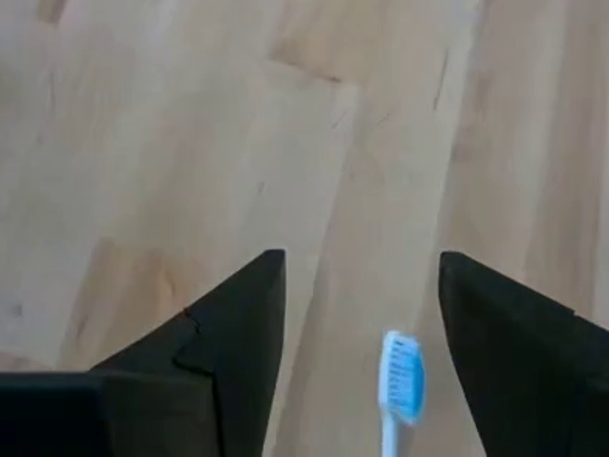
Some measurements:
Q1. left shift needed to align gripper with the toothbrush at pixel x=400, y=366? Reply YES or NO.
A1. NO

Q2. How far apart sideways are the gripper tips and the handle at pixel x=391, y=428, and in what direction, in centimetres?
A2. Roughly 1.9 centimetres right for the handle at pixel x=391, y=428.

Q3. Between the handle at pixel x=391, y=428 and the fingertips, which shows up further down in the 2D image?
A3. In the 2D image, the handle at pixel x=391, y=428 appears further down.

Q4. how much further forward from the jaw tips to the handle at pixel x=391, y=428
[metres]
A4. About 0.055 metres along the axis.

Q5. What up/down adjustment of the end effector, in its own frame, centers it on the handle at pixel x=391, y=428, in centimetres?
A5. The up/down move of the end effector in its own frame that lines it up with the handle at pixel x=391, y=428 is 10.2 centimetres down.

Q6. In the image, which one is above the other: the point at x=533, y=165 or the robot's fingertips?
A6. The point at x=533, y=165 appears above the robot's fingertips in the image.

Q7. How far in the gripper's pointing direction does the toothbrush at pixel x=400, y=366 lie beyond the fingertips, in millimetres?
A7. About 58 millimetres along the axis.

